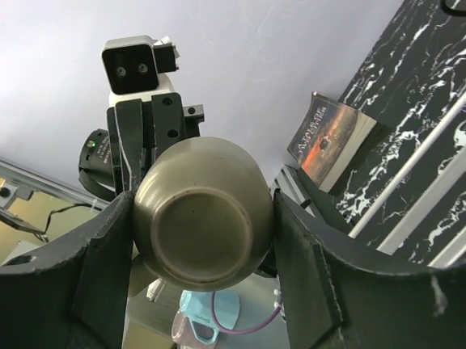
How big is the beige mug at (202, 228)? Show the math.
Real span: about 6.2 cm
Opposite edges: (199, 290), (208, 137)
Apparent span = sqrt((208 - 199)^2 + (290 - 137)^2) = 153 px
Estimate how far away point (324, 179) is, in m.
0.547
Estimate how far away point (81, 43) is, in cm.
65.7
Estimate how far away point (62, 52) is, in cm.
66.5
